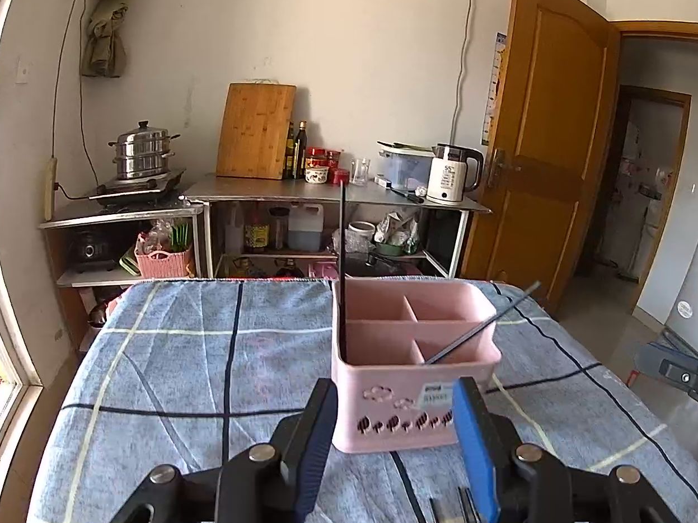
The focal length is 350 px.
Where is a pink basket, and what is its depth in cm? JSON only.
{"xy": [396, 401], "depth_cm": 28.8}
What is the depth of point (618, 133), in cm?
249.1
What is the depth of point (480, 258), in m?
1.613
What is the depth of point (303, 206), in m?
1.449
